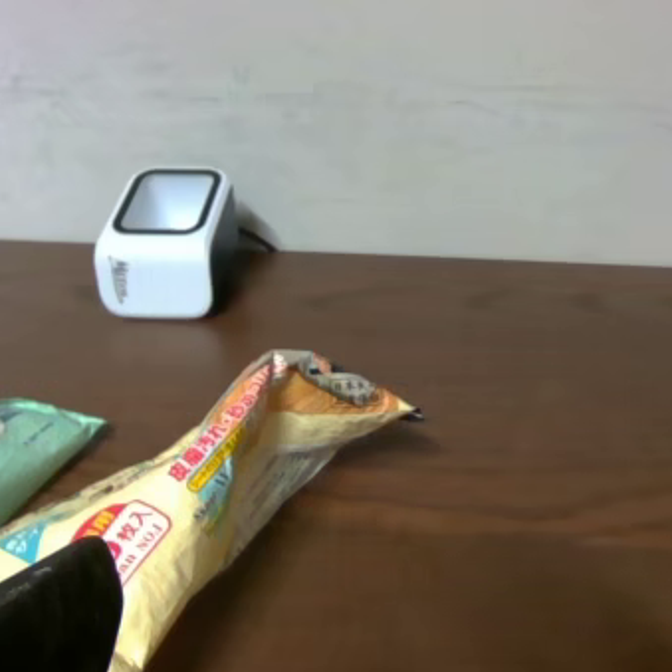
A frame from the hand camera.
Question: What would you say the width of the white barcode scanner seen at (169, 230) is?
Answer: Around 0.101 m across.

